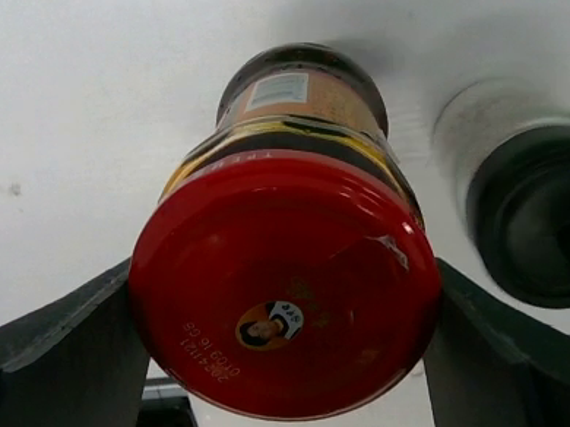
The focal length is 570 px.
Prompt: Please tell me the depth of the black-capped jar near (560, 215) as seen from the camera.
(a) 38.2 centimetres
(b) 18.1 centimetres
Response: b

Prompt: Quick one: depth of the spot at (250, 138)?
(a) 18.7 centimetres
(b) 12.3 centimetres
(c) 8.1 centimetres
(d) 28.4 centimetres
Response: b

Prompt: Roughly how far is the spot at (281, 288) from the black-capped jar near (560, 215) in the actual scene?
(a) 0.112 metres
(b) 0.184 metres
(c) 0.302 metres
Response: a

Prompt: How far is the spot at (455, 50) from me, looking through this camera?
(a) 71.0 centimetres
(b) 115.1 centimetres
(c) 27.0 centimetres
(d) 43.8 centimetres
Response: c

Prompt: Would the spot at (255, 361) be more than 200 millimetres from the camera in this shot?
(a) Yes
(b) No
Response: b

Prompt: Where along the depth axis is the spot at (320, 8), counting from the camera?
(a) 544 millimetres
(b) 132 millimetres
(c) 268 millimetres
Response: c

